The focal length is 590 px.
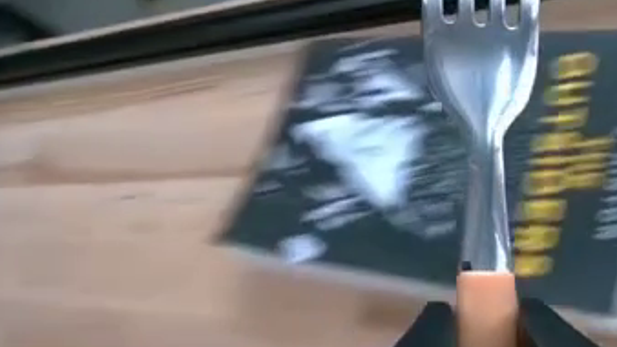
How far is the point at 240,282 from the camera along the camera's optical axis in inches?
14.19

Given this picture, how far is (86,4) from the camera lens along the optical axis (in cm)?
261.6

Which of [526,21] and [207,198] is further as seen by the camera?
[207,198]

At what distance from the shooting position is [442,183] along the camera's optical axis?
0.28 m

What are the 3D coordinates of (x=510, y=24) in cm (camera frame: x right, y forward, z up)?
(4.3, 12.3, 3.2)

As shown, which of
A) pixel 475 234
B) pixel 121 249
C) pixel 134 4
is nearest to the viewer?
pixel 475 234

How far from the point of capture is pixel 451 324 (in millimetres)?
89

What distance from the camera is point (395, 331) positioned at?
29.0 cm

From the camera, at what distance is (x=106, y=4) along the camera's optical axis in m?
2.53

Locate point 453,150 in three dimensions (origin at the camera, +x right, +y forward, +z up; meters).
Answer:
(0.073, 0.291, 0.011)

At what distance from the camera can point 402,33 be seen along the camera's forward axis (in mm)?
354

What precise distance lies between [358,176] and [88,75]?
0.31m

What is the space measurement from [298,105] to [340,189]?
0.07 metres

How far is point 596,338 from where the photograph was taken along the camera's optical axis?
9.21 inches

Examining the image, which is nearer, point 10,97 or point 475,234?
point 475,234

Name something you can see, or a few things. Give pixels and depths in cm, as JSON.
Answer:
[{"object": "fork", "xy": [481, 114], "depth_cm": 11.5}]

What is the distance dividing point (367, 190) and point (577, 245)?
0.11 m
